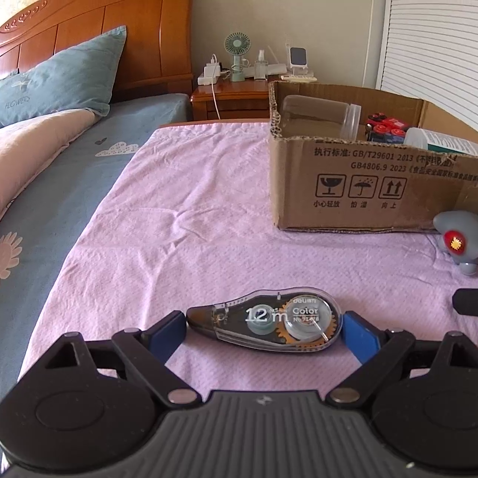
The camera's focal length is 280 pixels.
If the photo were flipped upside down, which of the wooden nightstand at x=245, y=99 or the correction tape at x=292, y=318 would end up nearer the bottom edge? The wooden nightstand.
Would taping a card over the right half of the image leave the cardboard box at x=391, y=186 mostly uncovered? No.
